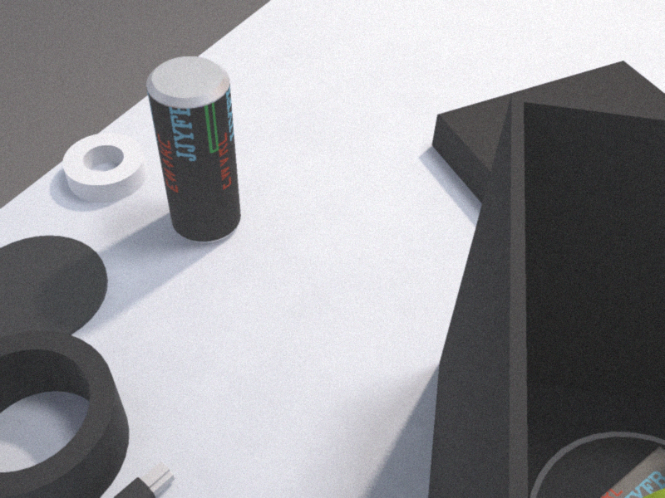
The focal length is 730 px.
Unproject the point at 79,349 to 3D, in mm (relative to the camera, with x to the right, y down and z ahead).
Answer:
(-149, 59, 429)

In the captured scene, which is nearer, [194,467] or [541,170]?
[541,170]

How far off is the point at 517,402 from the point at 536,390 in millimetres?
268

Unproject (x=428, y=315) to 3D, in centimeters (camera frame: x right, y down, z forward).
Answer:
(6.8, 4.7, 51.4)

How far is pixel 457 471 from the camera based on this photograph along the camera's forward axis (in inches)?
12.39

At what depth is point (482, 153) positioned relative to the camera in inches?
22.78

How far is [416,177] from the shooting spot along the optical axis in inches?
23.97

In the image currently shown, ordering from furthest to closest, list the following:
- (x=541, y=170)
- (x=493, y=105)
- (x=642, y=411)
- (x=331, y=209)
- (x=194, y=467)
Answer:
(x=493, y=105) > (x=331, y=209) > (x=642, y=411) > (x=194, y=467) > (x=541, y=170)

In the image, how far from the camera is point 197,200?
0.513m

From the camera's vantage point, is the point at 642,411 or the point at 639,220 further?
the point at 642,411

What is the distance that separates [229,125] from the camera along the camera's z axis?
1.593 feet

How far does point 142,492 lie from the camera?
1.347ft

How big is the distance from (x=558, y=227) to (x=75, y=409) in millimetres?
309

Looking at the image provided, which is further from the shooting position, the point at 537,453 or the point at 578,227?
the point at 537,453

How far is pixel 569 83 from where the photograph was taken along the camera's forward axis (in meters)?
0.645

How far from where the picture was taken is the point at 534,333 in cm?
44.0

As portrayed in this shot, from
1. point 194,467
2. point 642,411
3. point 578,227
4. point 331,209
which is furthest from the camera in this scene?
point 331,209

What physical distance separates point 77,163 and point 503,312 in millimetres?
423

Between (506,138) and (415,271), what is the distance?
23.2cm

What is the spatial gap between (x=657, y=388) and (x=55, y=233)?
0.436 metres

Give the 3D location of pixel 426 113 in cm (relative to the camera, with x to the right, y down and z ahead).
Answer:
(8.6, -12.4, 66.6)

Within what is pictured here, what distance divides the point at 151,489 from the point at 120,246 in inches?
7.86

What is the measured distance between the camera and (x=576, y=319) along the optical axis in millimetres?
423
